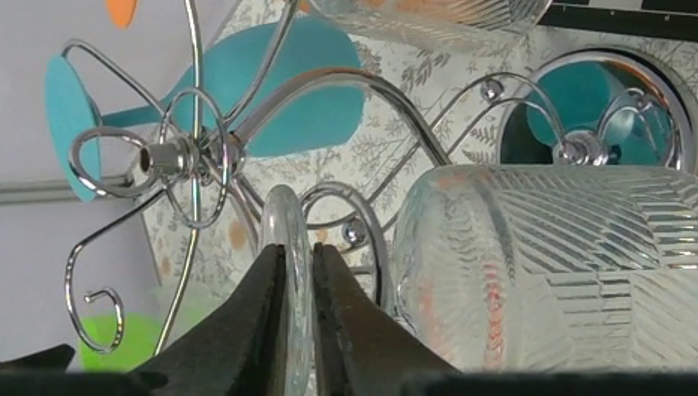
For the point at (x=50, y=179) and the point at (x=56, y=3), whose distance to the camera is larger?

The point at (x=50, y=179) is deeper.

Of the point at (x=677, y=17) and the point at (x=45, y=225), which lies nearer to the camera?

The point at (x=677, y=17), it seems.

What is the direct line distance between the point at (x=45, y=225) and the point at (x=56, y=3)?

Approximately 0.456 m.

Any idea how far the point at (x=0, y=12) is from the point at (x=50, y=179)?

Somewhere around 0.408 m.

